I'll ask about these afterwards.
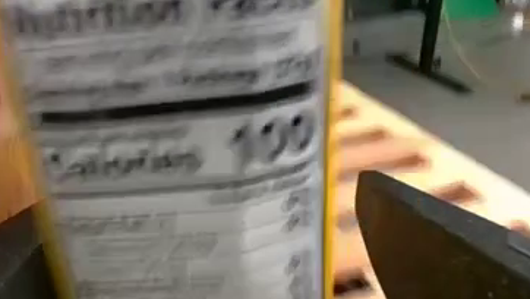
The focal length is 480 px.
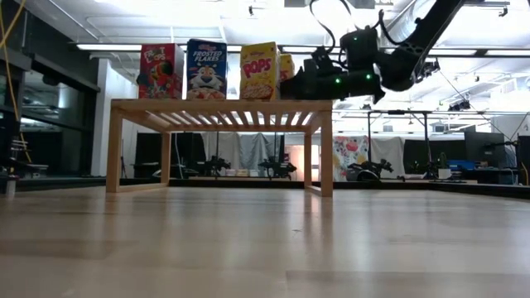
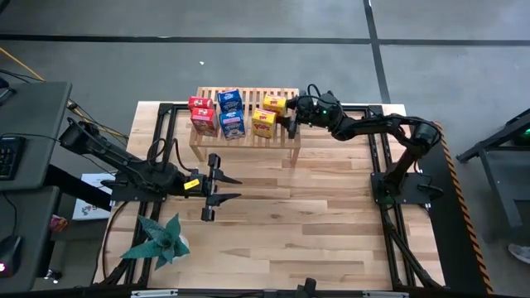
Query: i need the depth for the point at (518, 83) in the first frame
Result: 3.16 m.
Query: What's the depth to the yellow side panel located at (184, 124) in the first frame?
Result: 0.05 m.
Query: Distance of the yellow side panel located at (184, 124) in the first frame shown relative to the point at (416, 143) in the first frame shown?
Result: 0.20 m.
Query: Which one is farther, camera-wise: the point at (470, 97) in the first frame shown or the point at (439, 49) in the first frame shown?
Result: The point at (439, 49) in the first frame shown.
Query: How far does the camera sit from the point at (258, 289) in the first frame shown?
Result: 0.07 m.
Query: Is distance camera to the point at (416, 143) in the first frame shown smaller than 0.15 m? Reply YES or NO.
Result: NO.
